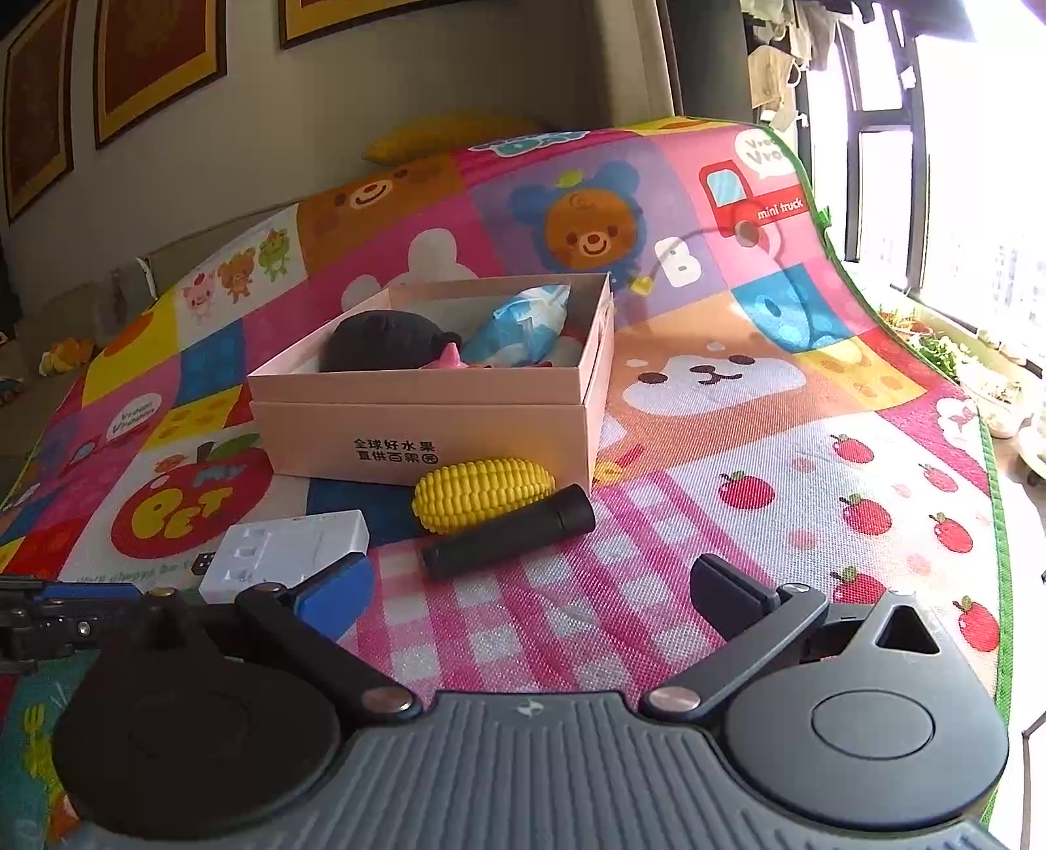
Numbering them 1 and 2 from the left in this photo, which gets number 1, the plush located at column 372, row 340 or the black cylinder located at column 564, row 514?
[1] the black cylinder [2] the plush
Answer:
[2] the plush
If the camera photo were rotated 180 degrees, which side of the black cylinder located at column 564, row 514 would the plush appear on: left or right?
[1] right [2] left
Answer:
[1] right
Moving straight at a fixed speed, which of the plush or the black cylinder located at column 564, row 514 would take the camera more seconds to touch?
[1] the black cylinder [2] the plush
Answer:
[2] the plush
